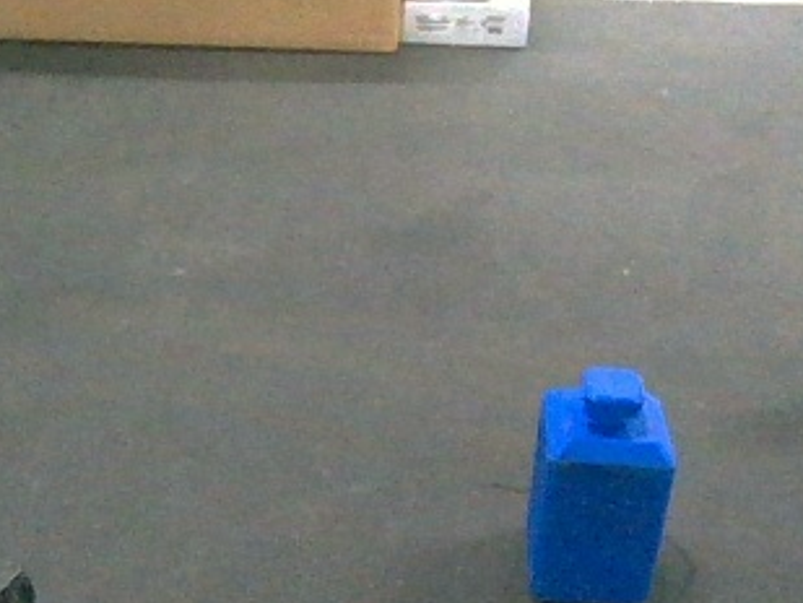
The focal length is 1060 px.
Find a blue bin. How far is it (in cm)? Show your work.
Location: (604, 461)
Edges: (534, 480), (669, 495)
Size in pixels = sqrt((669 - 534)**2 + (495 - 480)**2) = 136 px
True size ~ 4.8 cm
Depth = focal length * true size / size in pixels = 1060 * 4.8 / 136 = 37.4 cm
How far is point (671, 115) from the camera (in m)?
0.967
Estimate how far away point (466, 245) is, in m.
0.703
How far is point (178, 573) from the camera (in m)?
0.423
